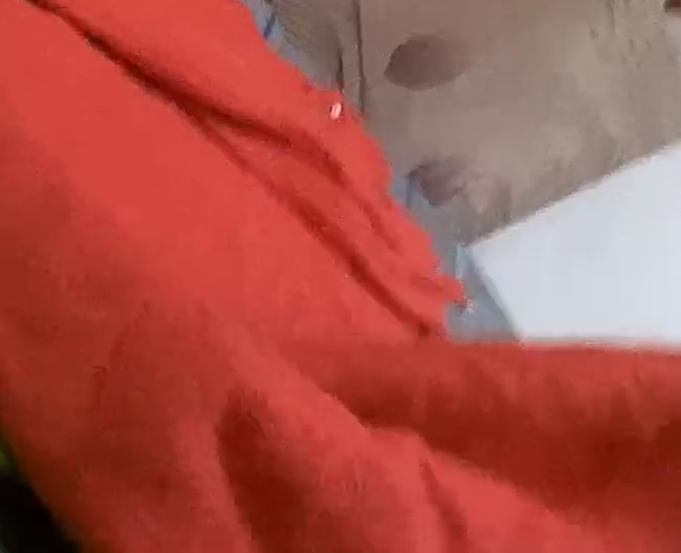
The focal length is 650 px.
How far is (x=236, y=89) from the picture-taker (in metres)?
0.300

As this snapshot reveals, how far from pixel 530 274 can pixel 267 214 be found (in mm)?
530

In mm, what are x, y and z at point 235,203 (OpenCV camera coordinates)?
(-45, -33, 275)

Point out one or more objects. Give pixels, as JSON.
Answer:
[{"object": "small red knit cardigan", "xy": [177, 282]}]

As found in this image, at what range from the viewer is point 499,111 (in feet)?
1.912

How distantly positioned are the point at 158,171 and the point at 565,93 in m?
0.455

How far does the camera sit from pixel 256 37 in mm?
368

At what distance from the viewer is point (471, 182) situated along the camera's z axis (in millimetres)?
649

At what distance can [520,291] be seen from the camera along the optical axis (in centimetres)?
78.4

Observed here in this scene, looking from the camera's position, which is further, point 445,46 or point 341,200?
point 445,46

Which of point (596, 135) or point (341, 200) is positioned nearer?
point (341, 200)

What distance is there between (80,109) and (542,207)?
57.0 centimetres

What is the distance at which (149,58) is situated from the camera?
0.245 meters

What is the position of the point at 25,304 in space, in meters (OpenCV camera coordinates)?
(-0.065, 0.003, 0.123)

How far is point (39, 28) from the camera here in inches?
7.39

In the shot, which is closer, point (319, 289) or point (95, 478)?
point (95, 478)

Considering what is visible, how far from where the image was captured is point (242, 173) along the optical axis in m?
0.298

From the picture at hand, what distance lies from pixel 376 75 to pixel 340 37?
5.0cm
